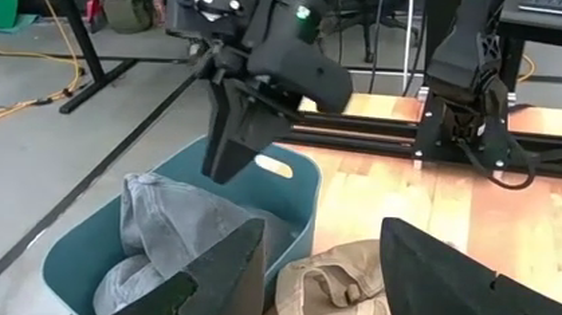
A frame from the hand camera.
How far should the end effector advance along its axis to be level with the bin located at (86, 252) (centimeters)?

27.8 cm in the pointing direction.

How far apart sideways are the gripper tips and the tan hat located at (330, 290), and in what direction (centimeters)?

That's 4.4 cm to the right.

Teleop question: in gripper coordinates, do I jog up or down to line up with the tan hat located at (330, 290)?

In the end effector's frame, the vertical direction toward the tan hat located at (330, 290) is down.

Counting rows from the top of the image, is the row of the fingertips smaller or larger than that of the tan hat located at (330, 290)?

The row number is smaller for the fingertips.

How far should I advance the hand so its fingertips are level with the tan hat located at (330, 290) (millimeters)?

Estimated 273 mm.

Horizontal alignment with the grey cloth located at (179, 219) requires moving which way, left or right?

My answer: left.

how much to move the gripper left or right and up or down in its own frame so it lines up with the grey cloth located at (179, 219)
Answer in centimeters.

The in-plane displacement from the gripper axis to the grey cloth located at (179, 219) amounts to 9.8 cm to the left and 12.2 cm down.

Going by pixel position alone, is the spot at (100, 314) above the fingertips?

No.

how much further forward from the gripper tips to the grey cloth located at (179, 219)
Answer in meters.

The grey cloth located at (179, 219): 0.250 m.

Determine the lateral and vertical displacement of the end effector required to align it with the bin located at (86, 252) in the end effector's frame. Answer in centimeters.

The sideways and vertical offset from the gripper's axis to the bin located at (86, 252) is 20.0 cm to the left and 17.3 cm down.

